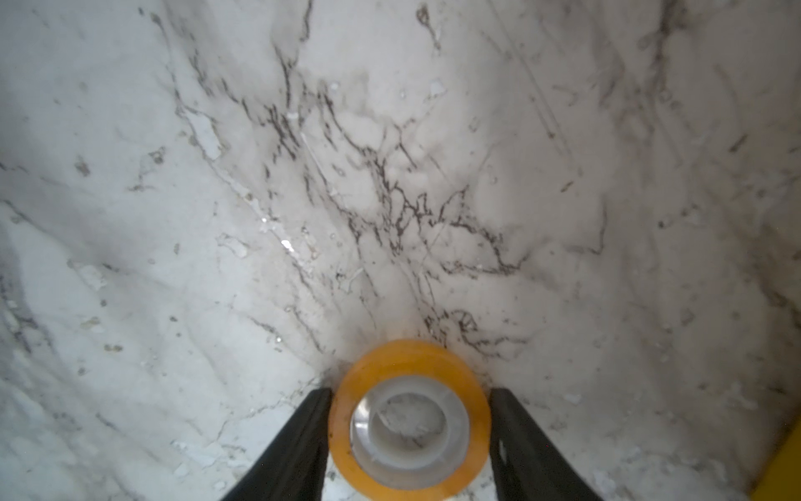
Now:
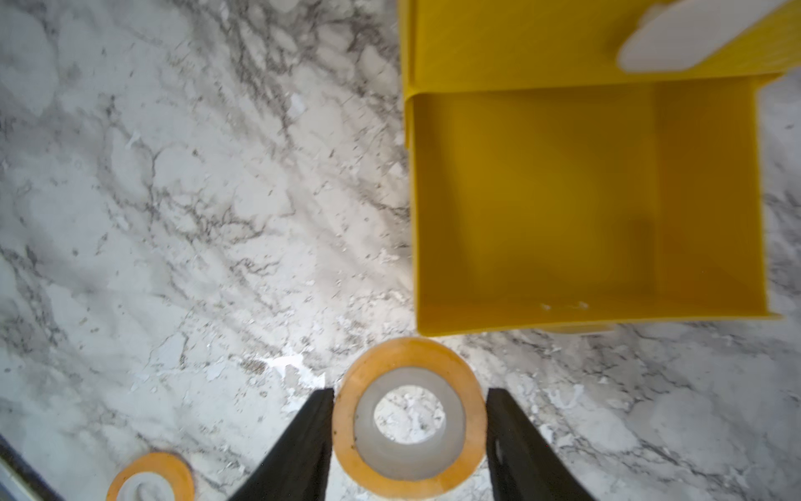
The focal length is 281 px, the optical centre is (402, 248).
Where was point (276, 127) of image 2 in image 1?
[647, 22]
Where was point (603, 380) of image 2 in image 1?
out of view
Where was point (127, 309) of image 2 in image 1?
[187, 328]
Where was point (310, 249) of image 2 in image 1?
[601, 338]
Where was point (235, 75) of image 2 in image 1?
out of view
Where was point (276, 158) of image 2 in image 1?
[614, 106]
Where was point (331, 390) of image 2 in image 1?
on the gripper
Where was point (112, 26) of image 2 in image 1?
out of view
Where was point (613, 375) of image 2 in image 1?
out of view
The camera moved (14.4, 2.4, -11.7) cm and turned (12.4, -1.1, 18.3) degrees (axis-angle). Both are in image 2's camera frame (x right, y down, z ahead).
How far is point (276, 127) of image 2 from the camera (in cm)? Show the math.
In image 1: (647, 22)
Lens distortion: small, but non-square pixels can throw off triangulation
Depth by eye ≈ 20.7 cm
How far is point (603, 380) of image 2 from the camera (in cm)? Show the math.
In image 1: out of view, so can't triangulate
Depth by eye ≈ 20.3 cm
